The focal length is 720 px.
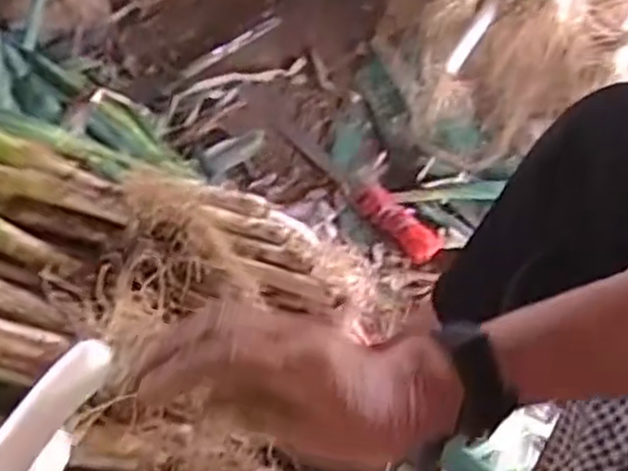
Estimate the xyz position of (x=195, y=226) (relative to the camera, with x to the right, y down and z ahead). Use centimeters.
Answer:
(-12.4, -0.9, 76.5)

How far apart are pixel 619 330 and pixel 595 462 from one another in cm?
14.3

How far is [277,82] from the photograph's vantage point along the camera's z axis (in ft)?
4.257

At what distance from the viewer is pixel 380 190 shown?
3.635 ft

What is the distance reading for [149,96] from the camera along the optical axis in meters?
1.273

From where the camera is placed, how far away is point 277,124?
49.62 inches

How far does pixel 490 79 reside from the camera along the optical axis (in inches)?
44.71

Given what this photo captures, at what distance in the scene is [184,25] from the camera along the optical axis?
141.4 cm

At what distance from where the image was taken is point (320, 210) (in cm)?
111.9

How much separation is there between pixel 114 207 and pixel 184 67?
65.9cm

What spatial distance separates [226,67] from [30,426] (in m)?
1.020

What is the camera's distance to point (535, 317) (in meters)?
0.416

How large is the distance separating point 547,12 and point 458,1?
13.7 centimetres

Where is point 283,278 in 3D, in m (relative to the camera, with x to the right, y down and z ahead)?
(-0.035, 0.052, 0.857)

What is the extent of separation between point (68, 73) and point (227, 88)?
264mm

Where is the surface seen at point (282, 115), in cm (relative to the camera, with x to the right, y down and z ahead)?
(-5.3, -20.8, 127.1)

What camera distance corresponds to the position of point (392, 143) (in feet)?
3.969
